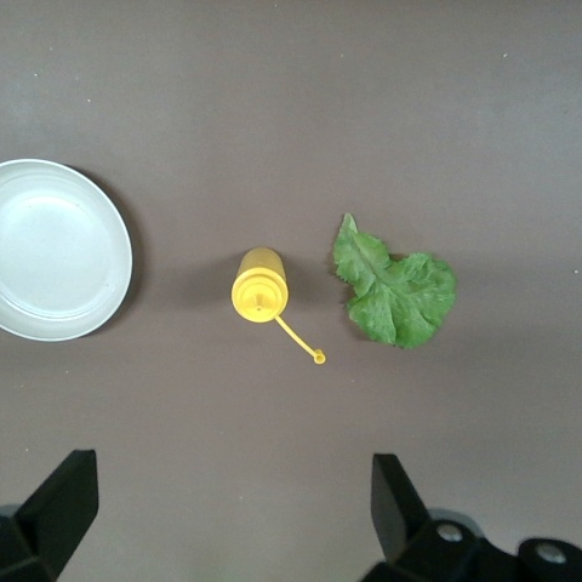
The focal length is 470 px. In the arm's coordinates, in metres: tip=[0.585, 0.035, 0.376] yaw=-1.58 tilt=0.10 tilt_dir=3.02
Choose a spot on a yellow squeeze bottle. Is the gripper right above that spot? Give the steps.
Yellow squeeze bottle: pixel (260, 285)
Going straight down, the gripper lands at: (256, 307)
Offset right in the image ≈ 0.003 m
Offset up in the image ≈ 0.017 m
Image right, in the arm's axes = (cos(yaw), sin(yaw)) = (cos(-1.58), sin(-1.58)) = (-0.009, -1.000)
Image up, in the arm's axes = (-sin(yaw), cos(yaw)) = (1.000, -0.009)
Move = offset right · image right + offset up · image up = 0.003 · (-0.009, -1.000) + 0.017 · (1.000, -0.009) = (0.017, -0.003) m
New position = tip + move = (0.585, 0.035) + (0.017, -0.003) = (0.602, 0.032) m
Distance to move = √(0.017² + (-0.003)²) = 0.017 m
Lined up (within 0.02 m)? 0.017 < 0.02, so yes
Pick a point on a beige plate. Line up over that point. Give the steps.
Beige plate: pixel (39, 249)
Going straight down, the gripper lands at: (256, 307)
Offset right in the image ≈ -0.245 m
Offset up in the image ≈ 0.033 m
Image right, in the arm's axes = (cos(yaw), sin(yaw)) = (cos(-1.58), sin(-1.58)) = (-0.009, -1.000)
Image up, in the arm's axes = (-sin(yaw), cos(yaw)) = (1.000, -0.009)
Move = offset right · image right + offset up · image up = -0.245 · (-0.009, -1.000) + 0.033 · (1.000, -0.009) = (0.035, 0.245) m
New position = tip + move = (0.585, 0.035) + (0.035, 0.245) = (0.620, 0.280) m
Distance to move = √(0.035² + 0.245²) = 0.247 m
Lined up before moving (within 0.02 m)? 0.247 ≥ 0.02, so no
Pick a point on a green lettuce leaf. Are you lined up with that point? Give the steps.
Green lettuce leaf: pixel (398, 291)
Going straight down, the gripper lands at: (256, 307)
Offset right in the image ≈ 0.154 m
Offset up in the image ≈ -0.019 m (measured in the arm's xy plane; from this camera angle, the point appears above the landing spot)
Image right, in the arm's axes = (cos(yaw), sin(yaw)) = (cos(-1.58), sin(-1.58)) = (-0.009, -1.000)
Image up, in the arm's axes = (-sin(yaw), cos(yaw)) = (1.000, -0.009)
Move = offset right · image right + offset up · image up = 0.154 · (-0.009, -1.000) + (-0.019) · (1.000, -0.009) = (-0.020, -0.154) m
New position = tip + move = (0.585, 0.035) + (-0.020, -0.154) = (0.565, -0.119) m
Distance to move = √((-0.020)² + (-0.154)²) = 0.155 m
Lined up (within 0.02 m)? 0.155 ≥ 0.02, so no
